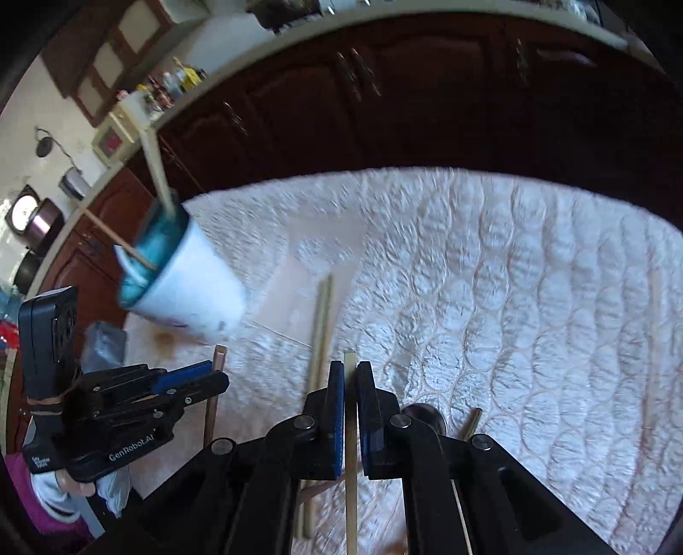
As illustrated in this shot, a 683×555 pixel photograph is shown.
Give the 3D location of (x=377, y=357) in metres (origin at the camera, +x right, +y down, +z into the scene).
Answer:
(0.026, 0.042, 0.198)

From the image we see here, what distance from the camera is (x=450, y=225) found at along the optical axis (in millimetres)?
195

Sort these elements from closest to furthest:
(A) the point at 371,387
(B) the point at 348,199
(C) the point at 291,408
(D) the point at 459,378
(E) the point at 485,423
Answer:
(A) the point at 371,387, (E) the point at 485,423, (D) the point at 459,378, (C) the point at 291,408, (B) the point at 348,199

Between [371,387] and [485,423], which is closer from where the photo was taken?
[371,387]

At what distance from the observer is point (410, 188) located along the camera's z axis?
0.689ft

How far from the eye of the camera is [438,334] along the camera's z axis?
0.190 metres

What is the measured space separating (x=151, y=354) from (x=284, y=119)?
694 millimetres

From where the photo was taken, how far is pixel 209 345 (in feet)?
0.844

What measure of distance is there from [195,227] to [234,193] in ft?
0.575

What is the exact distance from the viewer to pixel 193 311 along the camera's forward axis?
192mm

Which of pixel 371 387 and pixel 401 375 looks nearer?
pixel 371 387

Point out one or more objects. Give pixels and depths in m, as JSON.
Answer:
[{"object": "pale chopstick", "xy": [350, 427], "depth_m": 0.117}]

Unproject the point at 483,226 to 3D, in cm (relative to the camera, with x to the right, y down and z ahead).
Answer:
(11.0, -6.1, 18.1)

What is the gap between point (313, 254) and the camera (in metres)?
0.263

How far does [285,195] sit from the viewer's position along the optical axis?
0.275 meters

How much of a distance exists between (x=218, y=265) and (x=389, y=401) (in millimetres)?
182

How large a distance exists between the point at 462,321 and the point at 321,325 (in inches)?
4.68

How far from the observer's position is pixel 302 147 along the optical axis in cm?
69.8
